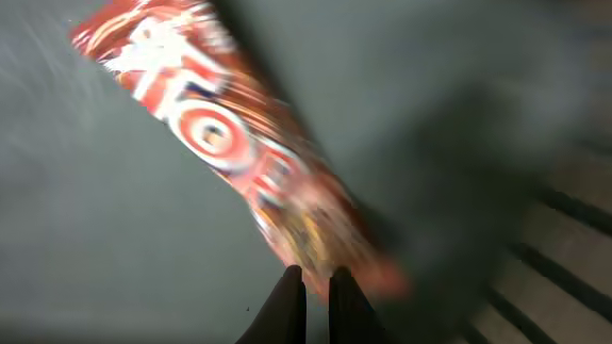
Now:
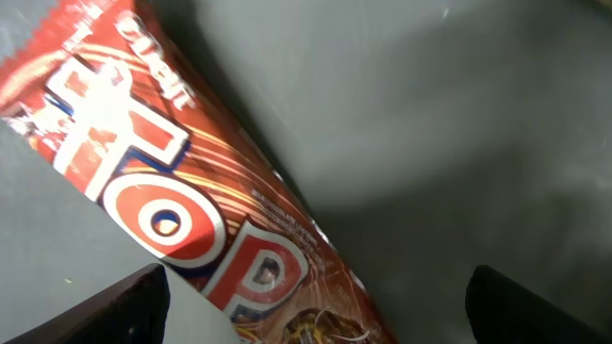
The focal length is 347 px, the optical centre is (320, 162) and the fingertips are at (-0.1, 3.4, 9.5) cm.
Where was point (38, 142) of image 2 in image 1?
[122, 77]
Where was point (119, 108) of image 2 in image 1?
[180, 53]
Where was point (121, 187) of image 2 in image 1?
[181, 109]
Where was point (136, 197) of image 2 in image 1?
[191, 116]
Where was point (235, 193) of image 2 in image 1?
[260, 117]
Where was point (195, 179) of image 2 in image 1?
[232, 105]
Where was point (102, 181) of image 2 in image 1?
[168, 104]
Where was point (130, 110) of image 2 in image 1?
[187, 55]
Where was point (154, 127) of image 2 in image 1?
[203, 67]
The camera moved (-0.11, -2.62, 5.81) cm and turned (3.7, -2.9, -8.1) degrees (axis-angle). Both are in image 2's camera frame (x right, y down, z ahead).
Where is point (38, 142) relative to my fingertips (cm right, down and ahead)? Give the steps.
Same point in image 1: (122, 77)
Lens distortion: small
Without the rotation = (122, 77) rotated by (-3.7, 2.9, 8.1) degrees = (159, 78)
Parallax in x = 159 − 38 = 121 px
Pixels from centre = 159 − 320 = -161 px
Depth = (focal length × move right − pixels from centre × move ahead) / parallax = (347 × (-0.11) − (-161) × 5.81) / 121 = (-38.17 − (-935.41)) / 121 = 897.24 / 121 = 7.4 cm
Right of the camera = (x − centre x) × depth / focal length = (38 − 320) × 7.4 / 347 = -6.0 cm
Down from the camera = (y − centre y) × depth / focal length = (142 − 162) × 7.4 / 347 = -0.4 cm
From the fingertips = (right, down, depth) − fingertips = (-6.0, -0.4, 7.4) − (-0.1, 3.4, 9.5) = (-5.9, -3.8, -2.1) cm
Between the fingers? no
